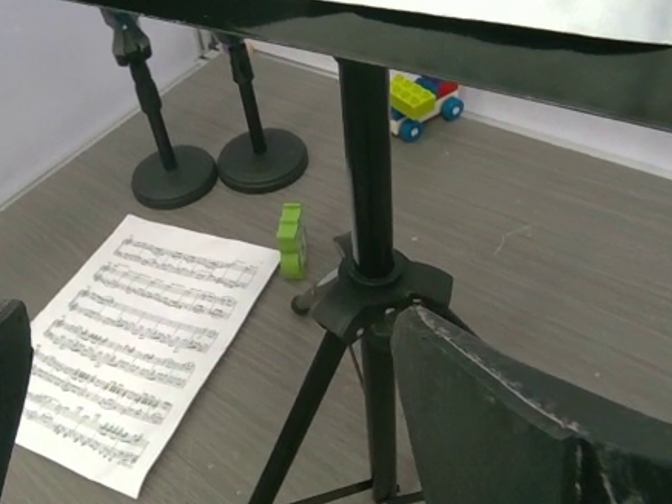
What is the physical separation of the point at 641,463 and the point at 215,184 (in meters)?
0.763

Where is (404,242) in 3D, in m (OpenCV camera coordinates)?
(0.068, -0.010, 0.717)

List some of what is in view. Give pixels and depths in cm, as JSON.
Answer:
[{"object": "green brick", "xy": [290, 241], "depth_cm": 64.5}, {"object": "tripod pole", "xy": [367, 156], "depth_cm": 27.6}]

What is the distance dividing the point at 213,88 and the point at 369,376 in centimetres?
67.0

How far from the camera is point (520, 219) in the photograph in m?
0.729

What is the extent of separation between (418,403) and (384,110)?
0.150 m

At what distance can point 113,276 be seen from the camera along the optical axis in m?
0.709

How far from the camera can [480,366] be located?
0.358ft

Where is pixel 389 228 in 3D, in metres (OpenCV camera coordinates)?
(0.023, -0.011, 0.311)

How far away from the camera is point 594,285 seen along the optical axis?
2.176 feet

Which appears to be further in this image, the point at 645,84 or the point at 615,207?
the point at 615,207

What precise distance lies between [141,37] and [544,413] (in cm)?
64.5

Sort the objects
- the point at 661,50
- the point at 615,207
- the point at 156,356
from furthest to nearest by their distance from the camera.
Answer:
the point at 615,207, the point at 156,356, the point at 661,50

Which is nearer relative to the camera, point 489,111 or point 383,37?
point 383,37

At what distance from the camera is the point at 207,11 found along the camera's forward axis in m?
0.179

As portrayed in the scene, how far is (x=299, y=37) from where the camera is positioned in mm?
167

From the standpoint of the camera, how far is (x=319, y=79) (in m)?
0.943

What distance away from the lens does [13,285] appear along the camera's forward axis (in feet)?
2.337
